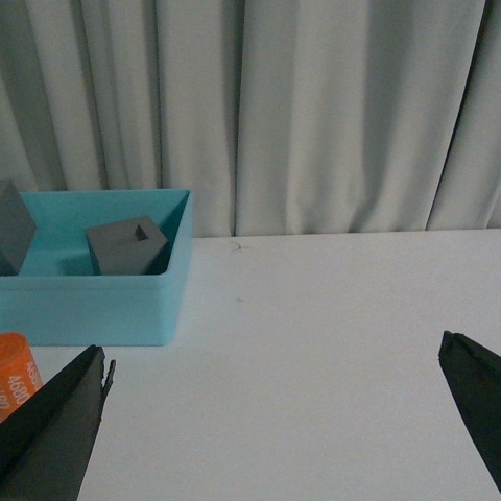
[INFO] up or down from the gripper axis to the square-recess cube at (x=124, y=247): down
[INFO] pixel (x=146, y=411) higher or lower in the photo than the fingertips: lower
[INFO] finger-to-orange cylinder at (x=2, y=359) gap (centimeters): 33.3
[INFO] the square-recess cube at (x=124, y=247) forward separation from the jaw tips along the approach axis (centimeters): 37.2
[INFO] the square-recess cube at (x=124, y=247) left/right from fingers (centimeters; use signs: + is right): -12.9
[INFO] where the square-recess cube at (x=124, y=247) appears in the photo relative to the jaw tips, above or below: above
